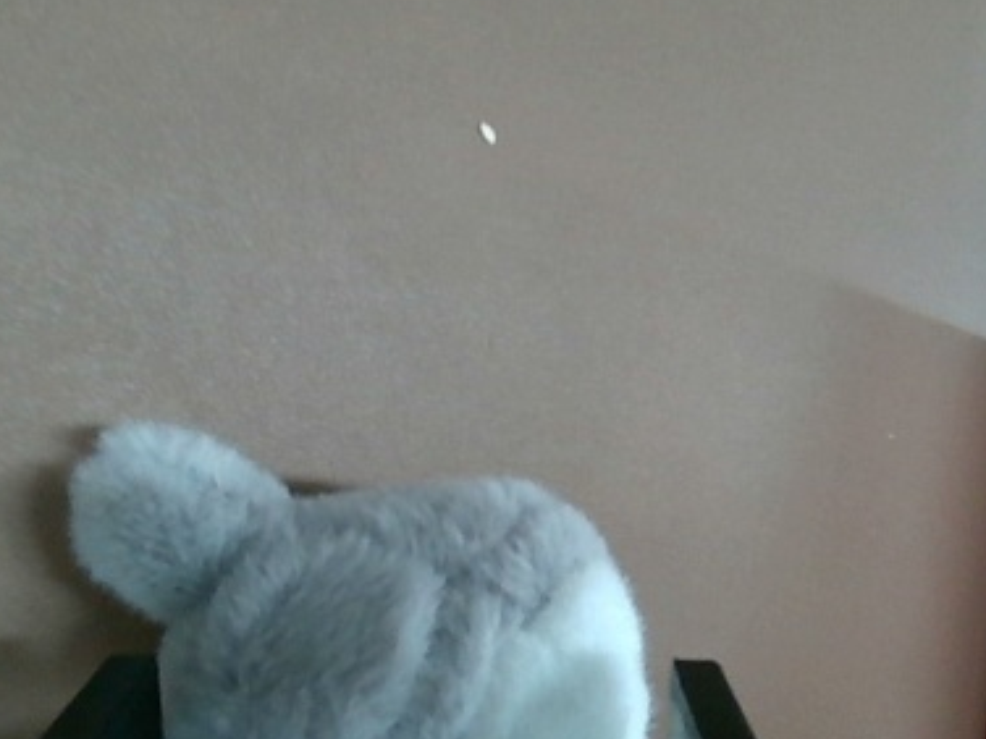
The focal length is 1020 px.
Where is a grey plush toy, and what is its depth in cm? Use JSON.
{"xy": [392, 680], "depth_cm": 13.9}
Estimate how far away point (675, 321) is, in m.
0.26
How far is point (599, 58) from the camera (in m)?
0.24
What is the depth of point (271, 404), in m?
0.19
